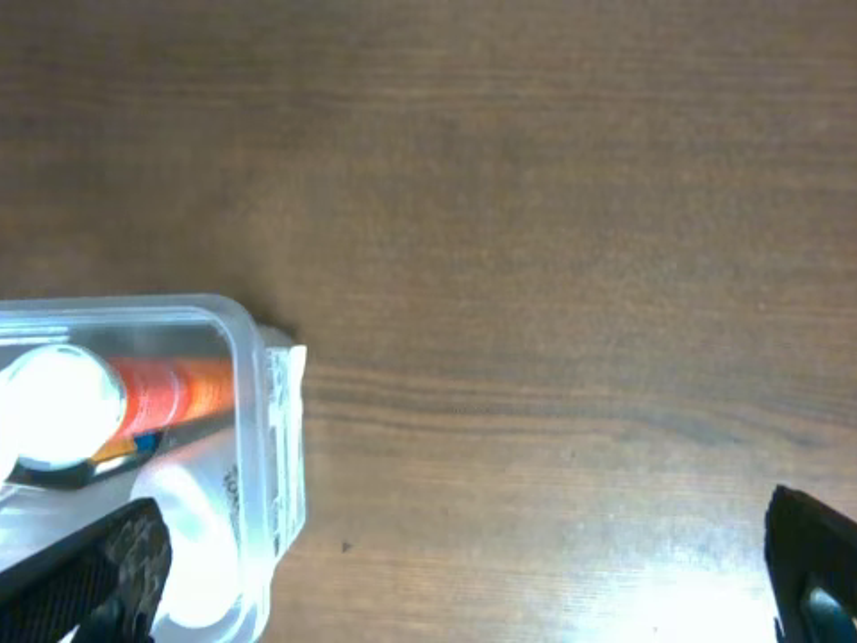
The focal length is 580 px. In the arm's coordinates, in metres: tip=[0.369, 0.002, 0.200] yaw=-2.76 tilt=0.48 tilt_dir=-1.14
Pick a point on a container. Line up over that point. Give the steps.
Container: at (224, 481)
Where the gripper would land: (454, 405)
Error right in the picture ≈ -0.085 m
Error up in the picture ≈ -0.020 m
Picture right, in the arm's axes = (cos(yaw), sin(yaw)) = (cos(-2.76), sin(-2.76)) = (-0.928, -0.372)
Picture up, in the arm's axes = (-sin(yaw), cos(yaw)) = (0.372, -0.928)
Move = error right × picture right + error up × picture up = -0.085 × (-0.928, -0.372) + (-0.020) × (0.372, -0.928) = (0.071, 0.050) m
Goal = tip + move = (0.369, 0.002) + (0.071, 0.050) = (0.440, 0.052) m
Distance to move = √(0.071² + 0.050²) = 0.087 m
Lined up to begin with (within 0.02 m)? 0.087 ≥ 0.02, so no
